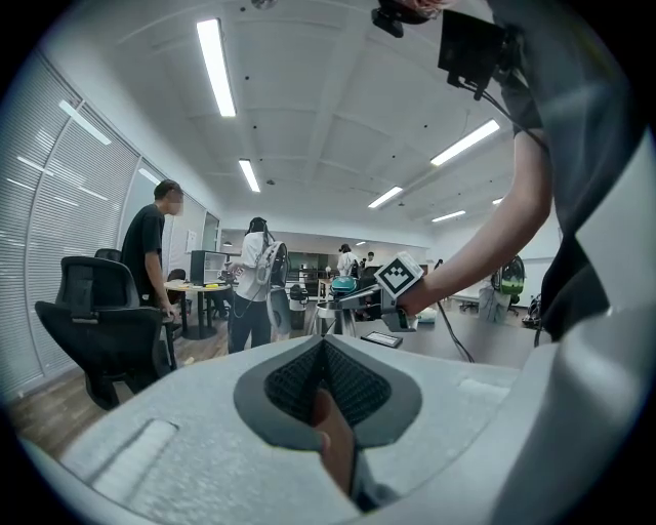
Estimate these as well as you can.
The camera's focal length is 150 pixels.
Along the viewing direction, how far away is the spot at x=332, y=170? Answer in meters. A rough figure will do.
About 3.86 m from the camera.

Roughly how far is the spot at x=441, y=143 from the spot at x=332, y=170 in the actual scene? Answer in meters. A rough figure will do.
Somewhere around 2.69 m.

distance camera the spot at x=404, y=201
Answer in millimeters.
About 4743 mm from the camera.

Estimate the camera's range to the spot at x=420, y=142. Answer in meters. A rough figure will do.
About 2.43 m.

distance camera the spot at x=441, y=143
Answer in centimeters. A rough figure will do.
It's roughly 228 cm from the lens.

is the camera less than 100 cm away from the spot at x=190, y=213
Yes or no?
No

